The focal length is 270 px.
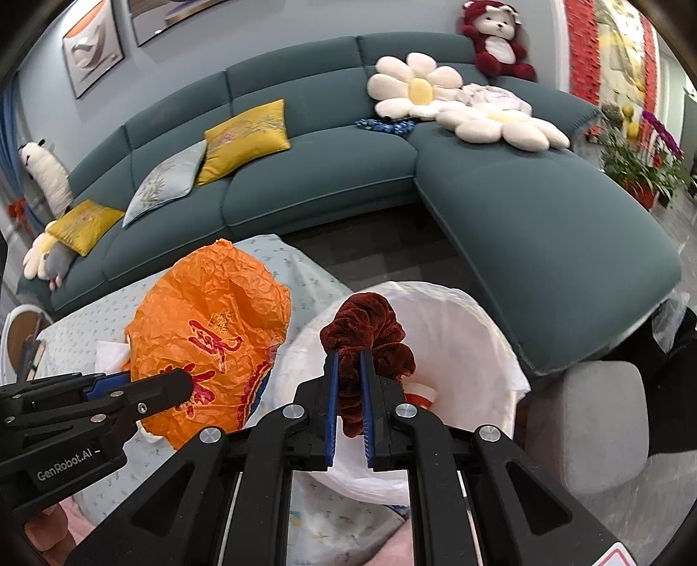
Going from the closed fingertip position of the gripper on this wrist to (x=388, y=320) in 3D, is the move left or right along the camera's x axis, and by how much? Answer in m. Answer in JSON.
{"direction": "right", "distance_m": 0.020}

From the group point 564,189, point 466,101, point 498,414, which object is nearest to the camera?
point 498,414

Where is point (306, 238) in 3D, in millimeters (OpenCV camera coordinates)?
(-196, -247, 1189)

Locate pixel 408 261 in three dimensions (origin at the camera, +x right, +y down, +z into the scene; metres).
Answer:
(0.223, -0.122, 1.011)

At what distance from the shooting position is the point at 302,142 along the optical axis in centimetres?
94.1

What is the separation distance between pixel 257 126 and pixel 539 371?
1219mm

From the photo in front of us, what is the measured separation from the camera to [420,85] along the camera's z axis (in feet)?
3.280

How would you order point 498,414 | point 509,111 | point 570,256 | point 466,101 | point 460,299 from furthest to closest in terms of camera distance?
1. point 466,101
2. point 509,111
3. point 570,256
4. point 460,299
5. point 498,414

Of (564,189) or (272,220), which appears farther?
(272,220)

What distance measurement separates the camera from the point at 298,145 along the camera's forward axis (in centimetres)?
92.6

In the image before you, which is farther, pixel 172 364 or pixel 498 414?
pixel 498 414

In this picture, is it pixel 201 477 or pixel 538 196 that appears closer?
pixel 201 477

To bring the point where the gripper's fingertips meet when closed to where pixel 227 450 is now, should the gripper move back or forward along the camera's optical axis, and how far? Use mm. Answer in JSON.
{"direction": "back", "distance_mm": 67}

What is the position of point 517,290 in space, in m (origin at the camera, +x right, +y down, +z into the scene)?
(0.308, -0.006, 0.431)

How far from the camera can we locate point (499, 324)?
472mm

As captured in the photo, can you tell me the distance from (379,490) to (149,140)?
5.833 ft

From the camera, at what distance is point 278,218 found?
86.7 cm

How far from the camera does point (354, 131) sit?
0.942 meters

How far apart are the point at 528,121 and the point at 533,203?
0.475 meters

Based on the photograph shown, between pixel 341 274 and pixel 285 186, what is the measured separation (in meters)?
0.391

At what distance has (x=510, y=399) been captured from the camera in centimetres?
22.1

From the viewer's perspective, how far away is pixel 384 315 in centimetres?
14.3

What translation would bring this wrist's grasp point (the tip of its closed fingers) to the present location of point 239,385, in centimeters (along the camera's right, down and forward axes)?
(-6.4, 1.6, 0.9)

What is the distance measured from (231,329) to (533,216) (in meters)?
0.594

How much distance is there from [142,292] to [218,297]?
1.732 ft

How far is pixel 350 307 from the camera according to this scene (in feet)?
0.466

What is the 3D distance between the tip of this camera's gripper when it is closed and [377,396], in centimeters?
4.2
